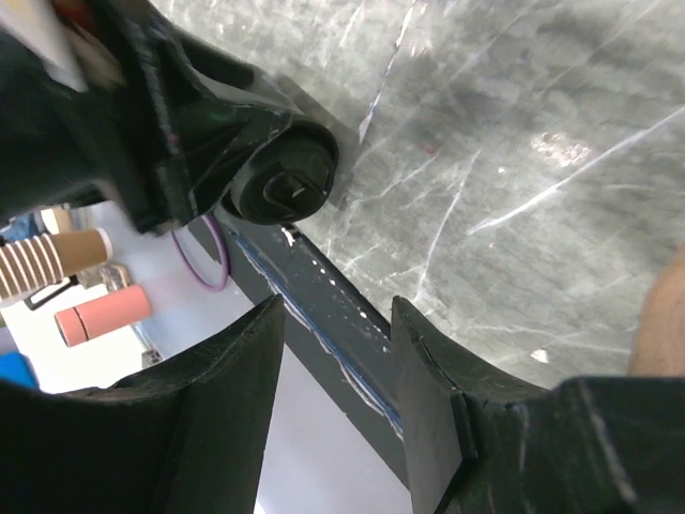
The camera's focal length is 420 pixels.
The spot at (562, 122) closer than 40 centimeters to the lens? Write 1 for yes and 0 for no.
1
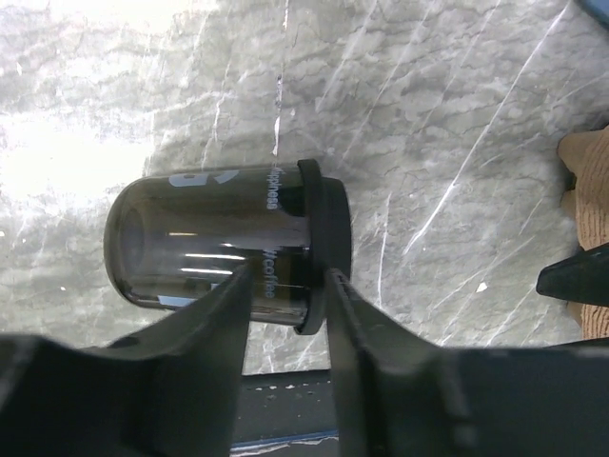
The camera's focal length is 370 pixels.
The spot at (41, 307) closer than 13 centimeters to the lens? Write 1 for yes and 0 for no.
0
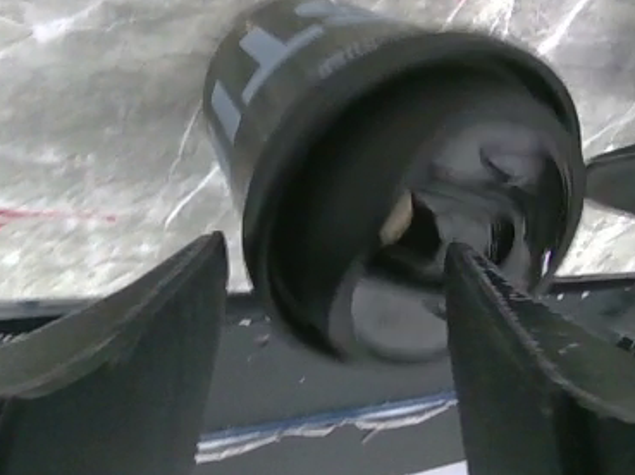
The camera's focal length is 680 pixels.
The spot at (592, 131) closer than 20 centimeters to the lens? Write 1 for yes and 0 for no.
0
